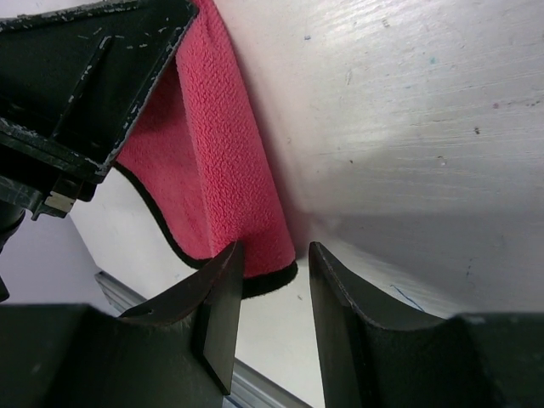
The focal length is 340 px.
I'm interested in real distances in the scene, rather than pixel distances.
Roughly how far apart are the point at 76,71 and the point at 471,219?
15.9 centimetres

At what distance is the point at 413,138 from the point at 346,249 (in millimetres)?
64

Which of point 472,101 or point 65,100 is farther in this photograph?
point 65,100

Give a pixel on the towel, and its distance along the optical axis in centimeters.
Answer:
(212, 170), 15.3 centimeters

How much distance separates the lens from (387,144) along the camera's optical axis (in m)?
0.12

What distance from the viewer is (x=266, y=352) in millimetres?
275

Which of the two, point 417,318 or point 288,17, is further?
point 288,17

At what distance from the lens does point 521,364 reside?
3.1cm

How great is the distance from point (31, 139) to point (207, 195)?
7.3 cm

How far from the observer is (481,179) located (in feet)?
0.34

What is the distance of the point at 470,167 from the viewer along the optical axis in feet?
0.34

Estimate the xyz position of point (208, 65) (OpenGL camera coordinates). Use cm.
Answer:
(-3.0, 6.2, -14.3)

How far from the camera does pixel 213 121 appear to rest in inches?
5.82

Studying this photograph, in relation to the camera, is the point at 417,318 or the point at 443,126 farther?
the point at 443,126

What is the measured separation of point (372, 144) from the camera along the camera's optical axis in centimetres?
12.3

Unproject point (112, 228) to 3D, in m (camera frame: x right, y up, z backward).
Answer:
(-0.223, -0.025, -0.445)

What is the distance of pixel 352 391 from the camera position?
67 mm

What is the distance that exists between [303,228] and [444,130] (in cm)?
8.5
